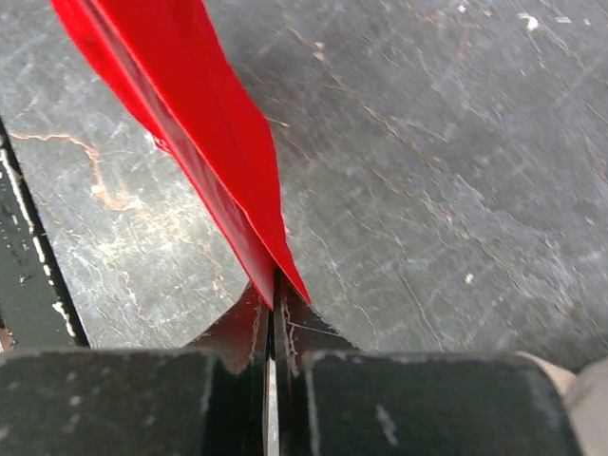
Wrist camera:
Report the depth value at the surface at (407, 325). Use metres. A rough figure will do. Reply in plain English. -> The depth at the surface at (407, 325) is 0.24 m.
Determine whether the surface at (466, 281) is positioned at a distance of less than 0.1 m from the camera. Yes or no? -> no
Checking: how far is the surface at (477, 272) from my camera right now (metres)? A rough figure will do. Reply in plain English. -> The distance from the camera to the surface at (477, 272) is 0.24 m.
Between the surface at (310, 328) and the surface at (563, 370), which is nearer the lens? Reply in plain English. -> Between the surface at (310, 328) and the surface at (563, 370), the nearer to the camera turns out to be the surface at (310, 328).
